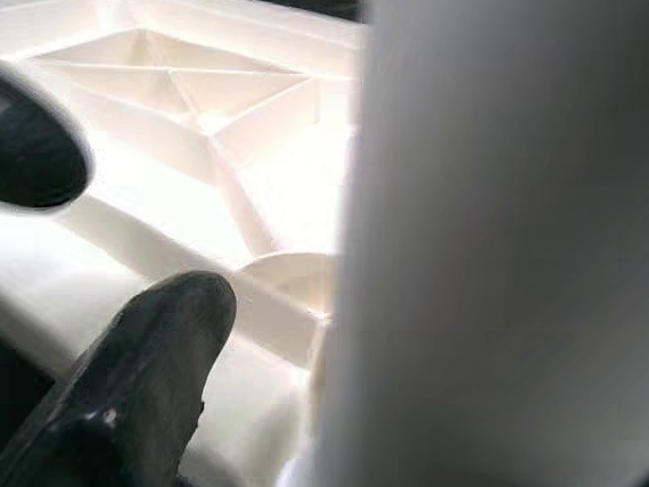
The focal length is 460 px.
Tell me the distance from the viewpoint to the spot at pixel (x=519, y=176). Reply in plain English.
The z-distance from the camera to the spot at pixel (x=519, y=176) is 6.0 centimetres.
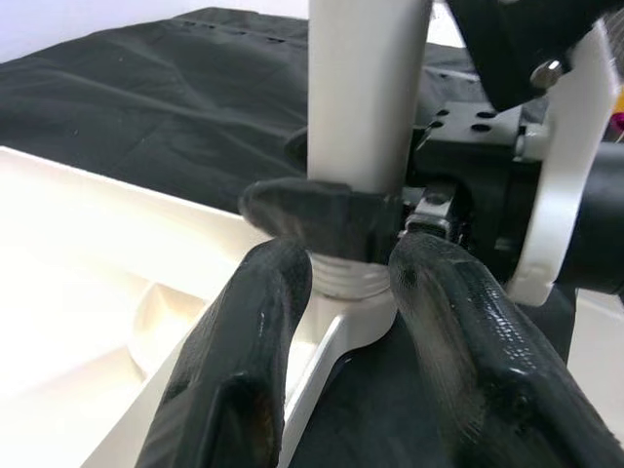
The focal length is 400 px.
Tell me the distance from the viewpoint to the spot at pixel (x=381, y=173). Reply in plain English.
The z-distance from the camera to the spot at pixel (x=381, y=173) is 12.8 centimetres.
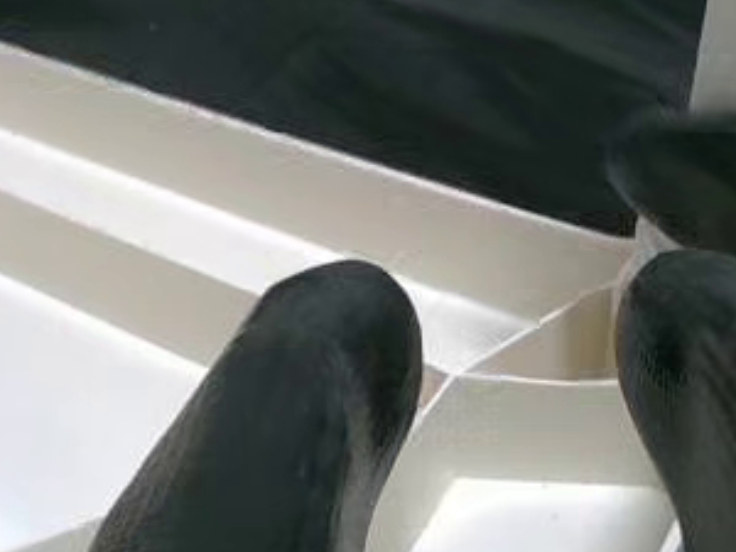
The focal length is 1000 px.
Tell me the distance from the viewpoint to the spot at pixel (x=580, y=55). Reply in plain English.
The z-distance from the camera to the spot at pixel (x=580, y=55) is 32.8 centimetres.
